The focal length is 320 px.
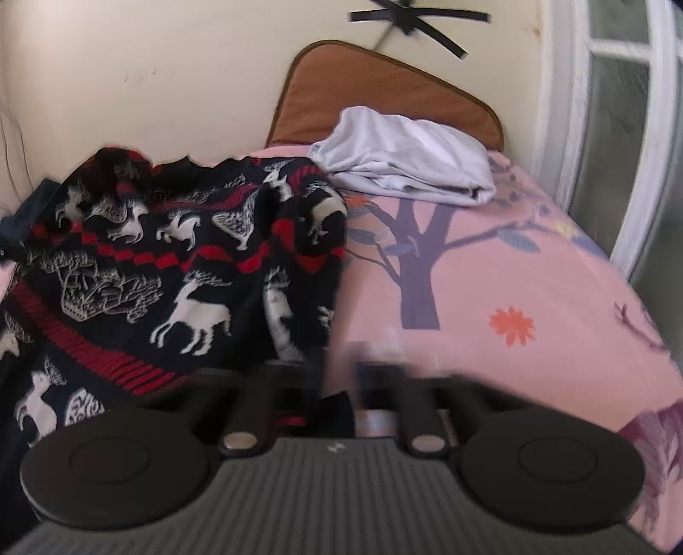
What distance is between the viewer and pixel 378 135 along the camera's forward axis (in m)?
0.299

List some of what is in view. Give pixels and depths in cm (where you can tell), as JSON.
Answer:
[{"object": "brown cushion", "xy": [383, 85], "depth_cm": 38.5}, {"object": "white cloth", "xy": [406, 158]}]

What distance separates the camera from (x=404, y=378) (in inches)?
3.53

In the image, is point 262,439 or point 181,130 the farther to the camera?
point 181,130

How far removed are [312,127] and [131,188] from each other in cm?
29.0

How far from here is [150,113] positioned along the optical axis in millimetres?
396

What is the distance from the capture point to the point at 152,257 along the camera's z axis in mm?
280

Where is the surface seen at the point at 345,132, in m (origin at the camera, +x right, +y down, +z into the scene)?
(0.002, -0.167, 0.309)

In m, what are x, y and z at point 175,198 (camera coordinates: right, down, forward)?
(-0.234, -0.128, 0.385)

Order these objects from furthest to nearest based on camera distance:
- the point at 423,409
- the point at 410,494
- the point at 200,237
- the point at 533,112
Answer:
the point at 533,112, the point at 200,237, the point at 423,409, the point at 410,494

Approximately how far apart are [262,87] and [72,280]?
1.289ft

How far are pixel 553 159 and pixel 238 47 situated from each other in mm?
517

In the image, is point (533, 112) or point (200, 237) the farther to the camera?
point (533, 112)

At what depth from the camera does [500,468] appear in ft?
0.155

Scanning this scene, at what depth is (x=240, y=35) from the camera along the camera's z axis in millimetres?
370

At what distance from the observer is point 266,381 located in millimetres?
85

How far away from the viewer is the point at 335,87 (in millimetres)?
394

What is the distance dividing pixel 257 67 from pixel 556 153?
48.1 cm
